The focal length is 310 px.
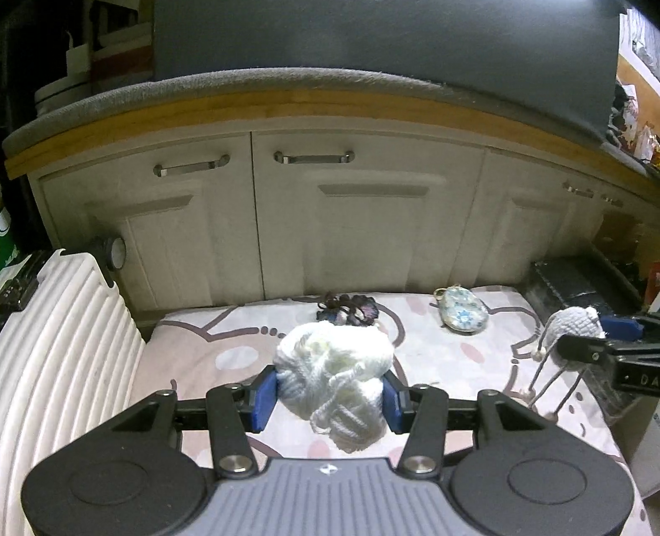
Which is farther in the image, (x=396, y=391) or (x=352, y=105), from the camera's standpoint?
(x=352, y=105)

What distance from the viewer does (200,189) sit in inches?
15.33

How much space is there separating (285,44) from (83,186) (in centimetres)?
33.4

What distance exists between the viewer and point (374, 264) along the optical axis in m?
0.52

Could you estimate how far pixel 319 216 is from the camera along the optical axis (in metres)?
0.45

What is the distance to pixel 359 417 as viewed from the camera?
0.382ft

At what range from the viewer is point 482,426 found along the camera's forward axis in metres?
0.07

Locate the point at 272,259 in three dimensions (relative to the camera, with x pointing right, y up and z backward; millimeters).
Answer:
(-90, 13, -480)

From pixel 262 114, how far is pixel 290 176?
0.10 meters

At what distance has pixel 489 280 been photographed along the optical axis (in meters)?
0.58

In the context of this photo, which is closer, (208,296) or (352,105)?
(352,105)

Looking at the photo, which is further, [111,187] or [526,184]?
[526,184]

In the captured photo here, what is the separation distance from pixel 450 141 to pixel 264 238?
0.31 metres

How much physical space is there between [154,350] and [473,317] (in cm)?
52.5

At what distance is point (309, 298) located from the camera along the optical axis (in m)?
0.53

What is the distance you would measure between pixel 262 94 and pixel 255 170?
0.364ft

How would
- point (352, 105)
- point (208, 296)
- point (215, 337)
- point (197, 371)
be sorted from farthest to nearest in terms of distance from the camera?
point (208, 296), point (215, 337), point (197, 371), point (352, 105)

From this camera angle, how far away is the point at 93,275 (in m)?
0.31

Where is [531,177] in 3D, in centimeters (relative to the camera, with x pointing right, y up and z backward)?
(35.3, 16.9, -45.0)

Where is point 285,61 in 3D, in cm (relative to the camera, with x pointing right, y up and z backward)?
(-4.7, 22.8, -28.5)

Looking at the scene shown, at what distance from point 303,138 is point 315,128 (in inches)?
0.75

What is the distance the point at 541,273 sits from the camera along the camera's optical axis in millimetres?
524

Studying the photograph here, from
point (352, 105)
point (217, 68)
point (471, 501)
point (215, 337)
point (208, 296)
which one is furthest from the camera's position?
point (208, 296)
